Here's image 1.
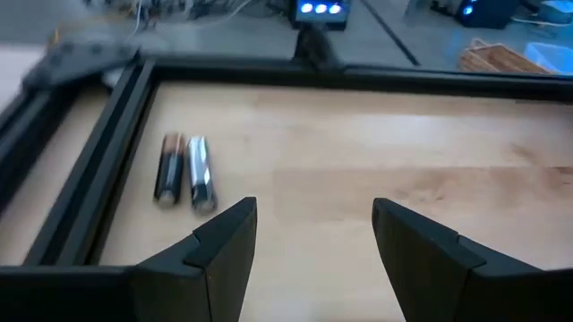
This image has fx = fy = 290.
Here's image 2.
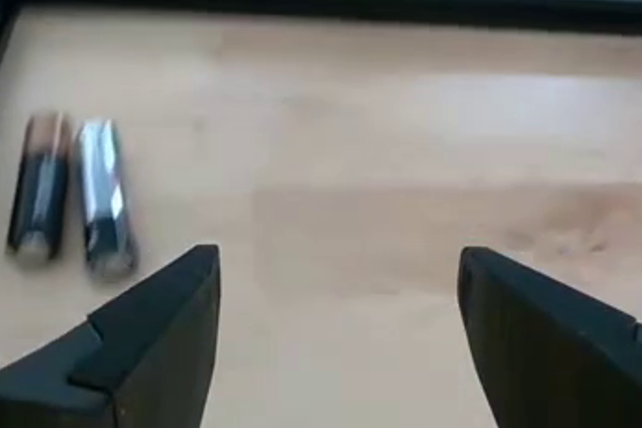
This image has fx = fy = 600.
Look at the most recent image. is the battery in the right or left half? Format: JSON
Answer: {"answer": "left"}
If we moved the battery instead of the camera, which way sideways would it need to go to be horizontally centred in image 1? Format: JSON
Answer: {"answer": "right"}
